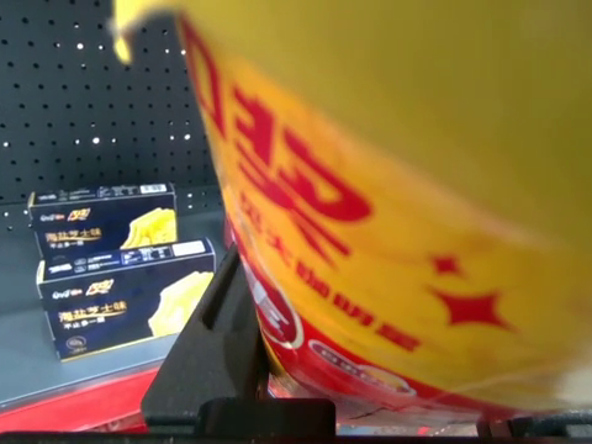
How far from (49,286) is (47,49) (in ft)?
1.001

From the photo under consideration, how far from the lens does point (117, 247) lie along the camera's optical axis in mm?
571

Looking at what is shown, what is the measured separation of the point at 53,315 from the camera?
1.338 feet

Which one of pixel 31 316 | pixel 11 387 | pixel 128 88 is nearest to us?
pixel 11 387

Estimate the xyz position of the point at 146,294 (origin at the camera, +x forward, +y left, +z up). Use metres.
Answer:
(0.448, 0.159, -0.078)

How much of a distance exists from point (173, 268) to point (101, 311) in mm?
81

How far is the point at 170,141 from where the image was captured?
2.098ft

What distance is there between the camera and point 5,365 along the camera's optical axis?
435mm

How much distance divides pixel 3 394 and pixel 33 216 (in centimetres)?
19.6

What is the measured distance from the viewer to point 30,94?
533mm

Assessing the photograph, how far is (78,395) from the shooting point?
42.8 centimetres

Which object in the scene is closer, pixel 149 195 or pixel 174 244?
pixel 174 244

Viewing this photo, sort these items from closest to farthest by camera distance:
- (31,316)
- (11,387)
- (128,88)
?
(11,387) < (31,316) < (128,88)

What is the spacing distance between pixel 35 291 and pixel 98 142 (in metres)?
0.216

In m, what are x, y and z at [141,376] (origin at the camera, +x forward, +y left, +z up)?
(0.455, 0.168, -0.170)

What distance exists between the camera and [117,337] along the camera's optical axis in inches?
18.13

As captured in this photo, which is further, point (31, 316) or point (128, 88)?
point (128, 88)

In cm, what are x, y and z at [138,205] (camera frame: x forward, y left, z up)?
(55.2, 20.6, 2.2)

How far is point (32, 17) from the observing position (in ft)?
1.617

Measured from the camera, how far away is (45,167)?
58.6 cm

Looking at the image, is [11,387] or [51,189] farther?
[51,189]

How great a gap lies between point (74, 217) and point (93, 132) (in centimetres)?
13.7

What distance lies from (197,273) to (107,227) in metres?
0.165
